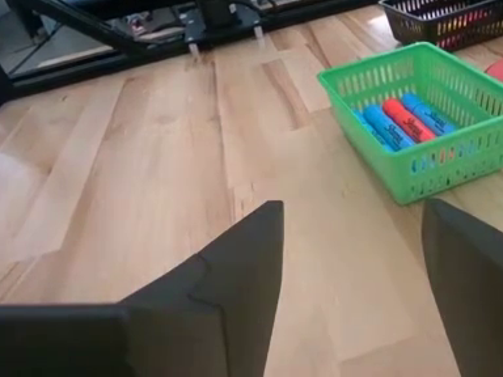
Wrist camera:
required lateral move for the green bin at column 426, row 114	Right
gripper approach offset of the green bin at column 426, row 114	26 cm
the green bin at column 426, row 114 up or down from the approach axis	Down
